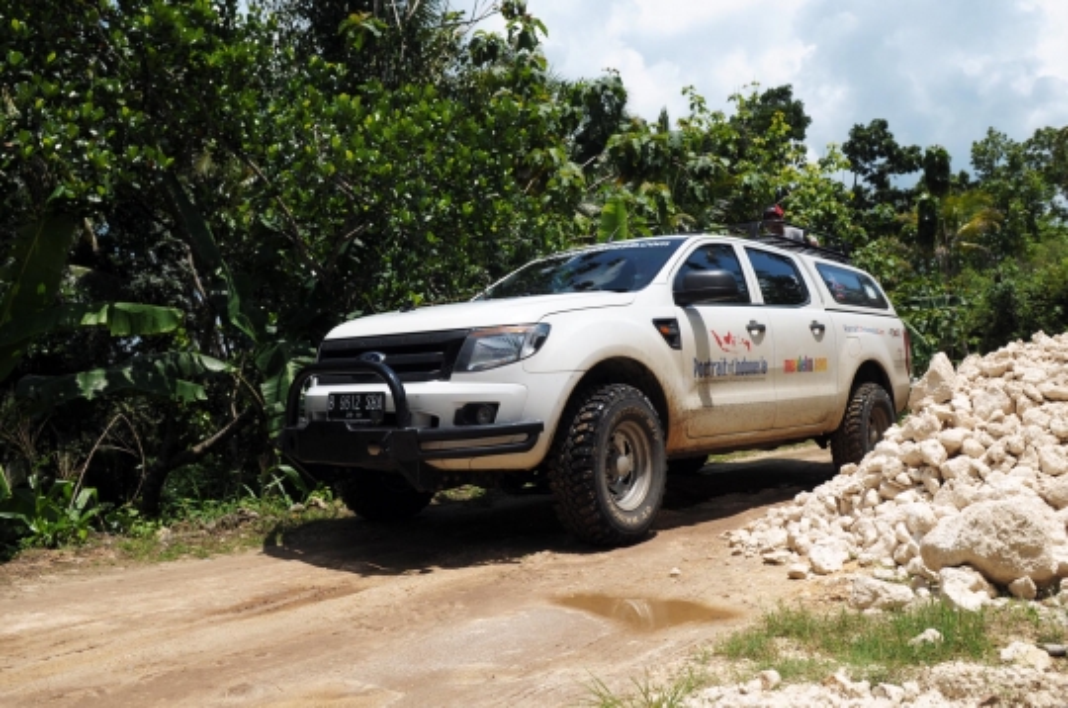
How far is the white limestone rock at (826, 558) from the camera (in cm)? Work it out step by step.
Edge pixels: (808, 556), (849, 556)
Actual size ≈ 20.9 cm
Size in the image = 849 - 808 = 41 px
Focal length ≈ 1030 px
Depth = focal length × actual size / size in the image = 1030 × 20.9 / 41 = 525.0 cm
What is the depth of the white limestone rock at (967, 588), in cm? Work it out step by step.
Edge pixels: (939, 589), (995, 589)
Actual size ≈ 23.2 cm
Size in the image = 995 - 939 = 56 px
Depth = focal length × actual size / size in the image = 1030 × 23.2 / 56 = 426.7 cm
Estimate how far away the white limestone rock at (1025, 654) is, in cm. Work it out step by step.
Edge pixels: (1000, 649), (1052, 661)
Actual size ≈ 17.7 cm
Size in the image = √((1052 - 1000)² + (661 - 649)²) = 53 px
Depth = focal length × actual size / size in the image = 1030 × 17.7 / 53 = 344.0 cm
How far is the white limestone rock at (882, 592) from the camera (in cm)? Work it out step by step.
Edge pixels: (850, 593), (914, 593)
Actual size ≈ 26.9 cm
Size in the image = 914 - 850 = 64 px
Depth = focal length × actual size / size in the image = 1030 × 26.9 / 64 = 432.9 cm
